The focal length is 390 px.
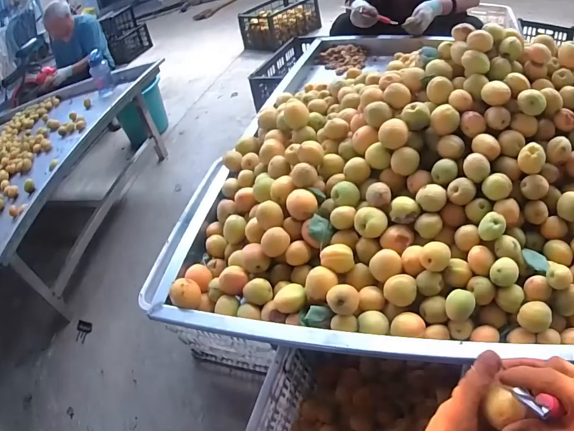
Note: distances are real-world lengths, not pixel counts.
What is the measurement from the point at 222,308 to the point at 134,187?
115.0cm

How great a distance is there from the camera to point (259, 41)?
223.7 centimetres

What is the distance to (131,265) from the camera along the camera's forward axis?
1.51m

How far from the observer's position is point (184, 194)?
153.2 centimetres

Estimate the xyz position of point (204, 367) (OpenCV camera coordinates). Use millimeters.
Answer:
(-258, 409, 1030)

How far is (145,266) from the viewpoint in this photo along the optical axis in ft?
4.96

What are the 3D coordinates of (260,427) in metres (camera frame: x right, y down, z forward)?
(-0.071, 0.360, 0.614)

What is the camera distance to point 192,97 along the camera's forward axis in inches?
82.27

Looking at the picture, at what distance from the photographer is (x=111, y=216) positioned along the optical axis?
1.54 meters

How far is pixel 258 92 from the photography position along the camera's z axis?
1.45 metres

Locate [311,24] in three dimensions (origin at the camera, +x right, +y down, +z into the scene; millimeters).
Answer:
(78, -1229, 2329)

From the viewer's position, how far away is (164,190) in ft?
5.16

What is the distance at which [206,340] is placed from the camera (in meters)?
0.93
